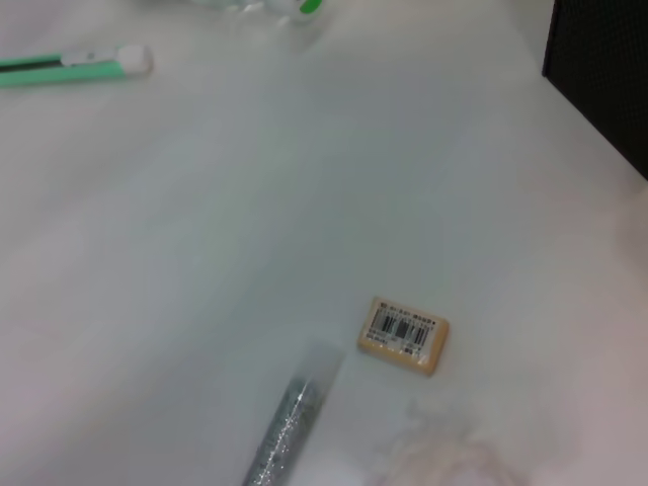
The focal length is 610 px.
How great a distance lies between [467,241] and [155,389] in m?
0.150

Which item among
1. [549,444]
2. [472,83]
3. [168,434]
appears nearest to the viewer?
[549,444]

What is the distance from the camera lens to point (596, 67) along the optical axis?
0.245m

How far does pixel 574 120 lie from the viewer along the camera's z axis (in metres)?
0.277

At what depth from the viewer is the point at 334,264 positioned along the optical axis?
274 mm

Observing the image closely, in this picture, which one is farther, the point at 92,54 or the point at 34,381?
the point at 92,54

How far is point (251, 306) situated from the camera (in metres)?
0.274

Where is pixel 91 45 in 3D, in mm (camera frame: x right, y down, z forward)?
(-137, -114, 354)

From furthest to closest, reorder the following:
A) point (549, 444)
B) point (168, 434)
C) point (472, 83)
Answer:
point (472, 83)
point (168, 434)
point (549, 444)

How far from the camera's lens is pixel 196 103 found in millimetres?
323

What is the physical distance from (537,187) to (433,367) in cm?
9.2

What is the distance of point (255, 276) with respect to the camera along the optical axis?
0.279m

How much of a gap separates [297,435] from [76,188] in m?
0.173

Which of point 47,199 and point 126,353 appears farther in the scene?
point 47,199

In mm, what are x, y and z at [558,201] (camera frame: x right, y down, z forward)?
(97, -18, 264)

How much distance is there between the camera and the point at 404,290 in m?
0.263

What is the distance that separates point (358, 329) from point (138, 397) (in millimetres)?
100

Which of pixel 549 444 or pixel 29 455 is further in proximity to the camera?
pixel 29 455

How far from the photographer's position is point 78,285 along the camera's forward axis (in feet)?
0.969

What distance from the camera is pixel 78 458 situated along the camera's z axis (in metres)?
0.263

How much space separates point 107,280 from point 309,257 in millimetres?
98

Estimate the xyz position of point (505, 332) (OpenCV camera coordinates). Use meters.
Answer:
(0.070, 0.036, 0.248)

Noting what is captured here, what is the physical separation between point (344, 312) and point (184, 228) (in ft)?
0.297
